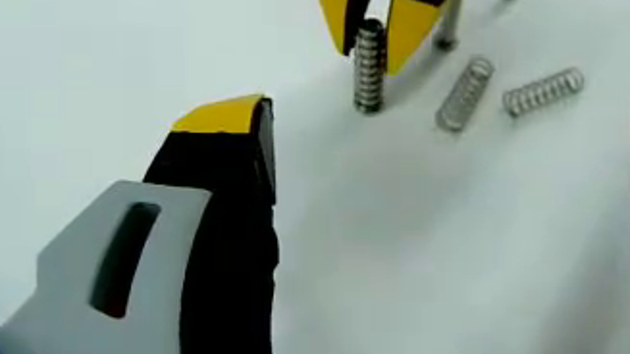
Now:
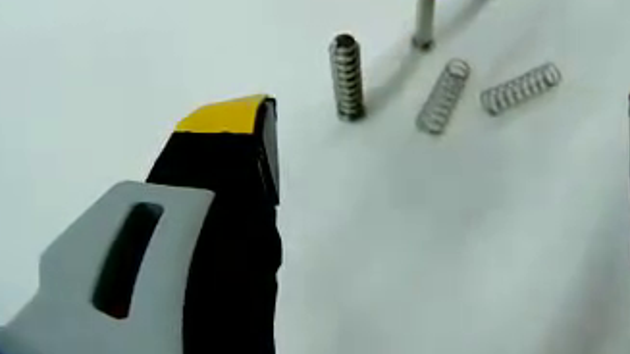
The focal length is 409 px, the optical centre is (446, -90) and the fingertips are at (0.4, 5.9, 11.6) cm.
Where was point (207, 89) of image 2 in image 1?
[209, 83]
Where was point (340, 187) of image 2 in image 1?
[351, 179]
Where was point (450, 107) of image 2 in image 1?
[471, 105]
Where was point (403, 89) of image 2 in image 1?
[423, 85]
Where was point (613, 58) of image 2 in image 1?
out of view
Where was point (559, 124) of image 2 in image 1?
[581, 127]
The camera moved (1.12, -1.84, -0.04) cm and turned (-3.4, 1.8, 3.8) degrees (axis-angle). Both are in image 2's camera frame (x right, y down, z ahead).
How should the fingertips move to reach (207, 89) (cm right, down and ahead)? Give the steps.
Same point in image 1: (209, 83)
Lens distortion: too large to triangulate
Estimated depth: about 20.1 cm
Right of the camera: about -14.7 cm
Down from the camera: about 10.9 cm
From the fingertips = (right, down, depth) - fingertips = (-14.7, 10.9, 20.1) - (0.4, 5.9, 11.6) = (-15.1, 5.0, 8.5) cm
Would closing now pinch that exact spot? no
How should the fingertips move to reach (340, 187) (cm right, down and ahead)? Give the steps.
Same point in image 1: (351, 179)
Lens distortion: too large to triangulate
Estimated depth: about 16.3 cm
Right of the camera: about -5.3 cm
Down from the camera: about 13.7 cm
From the fingertips = (right, down, depth) - fingertips = (-5.3, 13.7, 16.3) - (0.4, 5.9, 11.6) = (-5.7, 7.8, 4.7) cm
Would closing now pinch that exact spot? no
